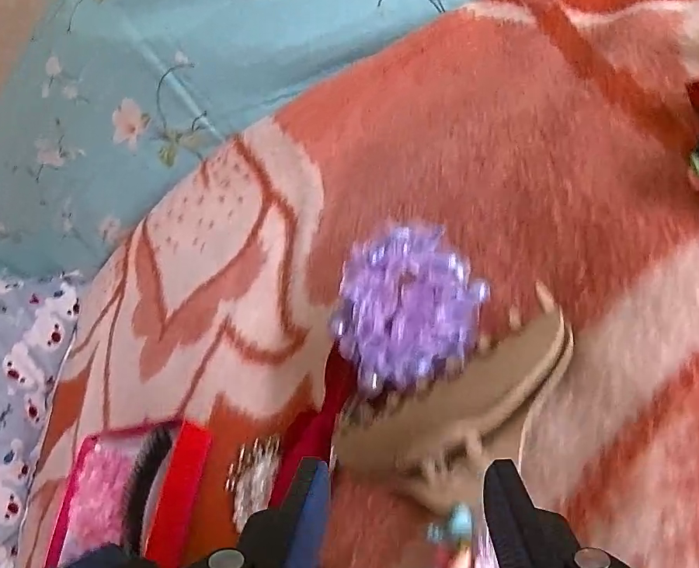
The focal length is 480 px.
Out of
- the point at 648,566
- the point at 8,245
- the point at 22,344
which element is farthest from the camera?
the point at 8,245

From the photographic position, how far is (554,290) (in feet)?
0.650

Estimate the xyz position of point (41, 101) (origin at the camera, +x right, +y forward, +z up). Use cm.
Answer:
(-40.3, 49.8, 24.9)

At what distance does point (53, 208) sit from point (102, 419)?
13.20 inches

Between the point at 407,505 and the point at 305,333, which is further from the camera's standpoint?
the point at 305,333

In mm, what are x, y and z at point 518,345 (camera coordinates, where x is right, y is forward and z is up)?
(62, 169, -22)

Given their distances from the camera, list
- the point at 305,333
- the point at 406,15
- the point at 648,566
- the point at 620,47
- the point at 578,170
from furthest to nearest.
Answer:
the point at 406,15
the point at 305,333
the point at 620,47
the point at 578,170
the point at 648,566

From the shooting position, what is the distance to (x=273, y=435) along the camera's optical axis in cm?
31.6

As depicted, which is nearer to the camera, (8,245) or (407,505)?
(407,505)

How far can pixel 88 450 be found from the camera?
1.406ft

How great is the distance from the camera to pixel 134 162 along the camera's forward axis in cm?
55.7

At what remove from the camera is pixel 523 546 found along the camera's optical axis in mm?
74

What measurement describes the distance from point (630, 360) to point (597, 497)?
5.1 centimetres

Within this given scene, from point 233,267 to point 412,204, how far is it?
0.211 meters

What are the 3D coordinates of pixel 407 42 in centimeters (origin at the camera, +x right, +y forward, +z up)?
(4.7, 39.9, 22.4)

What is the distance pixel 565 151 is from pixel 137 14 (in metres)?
0.461

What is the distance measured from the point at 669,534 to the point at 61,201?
751 mm

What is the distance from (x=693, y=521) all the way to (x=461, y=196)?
0.223 metres

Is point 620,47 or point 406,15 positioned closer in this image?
point 620,47

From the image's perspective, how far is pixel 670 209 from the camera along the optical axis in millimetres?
171

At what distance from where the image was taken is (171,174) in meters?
0.569

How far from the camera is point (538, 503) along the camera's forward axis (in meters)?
0.145

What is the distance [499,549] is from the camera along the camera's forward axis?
3.45 inches
